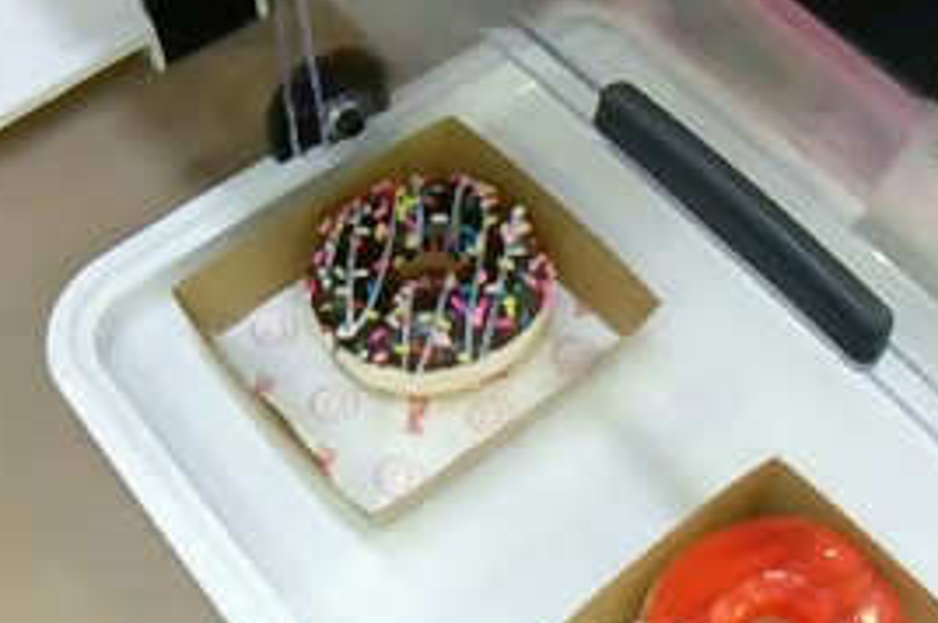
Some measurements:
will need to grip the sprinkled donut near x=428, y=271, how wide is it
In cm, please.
The estimated width of the sprinkled donut near x=428, y=271 is 8.9 cm.
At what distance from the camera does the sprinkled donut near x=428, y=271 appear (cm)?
In this image, the depth of the sprinkled donut near x=428, y=271 is roughly 47.7 cm.
